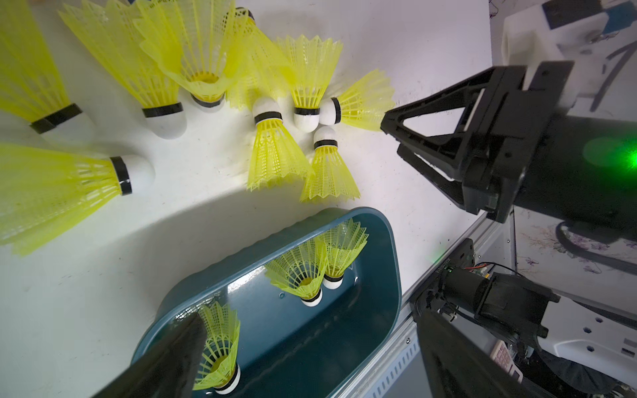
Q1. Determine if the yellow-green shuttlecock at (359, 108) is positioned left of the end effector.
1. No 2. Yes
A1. 1. No

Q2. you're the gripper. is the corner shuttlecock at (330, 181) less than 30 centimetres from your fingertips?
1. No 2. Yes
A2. 2. Yes

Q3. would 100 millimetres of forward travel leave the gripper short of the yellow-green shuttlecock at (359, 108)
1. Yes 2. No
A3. 1. Yes

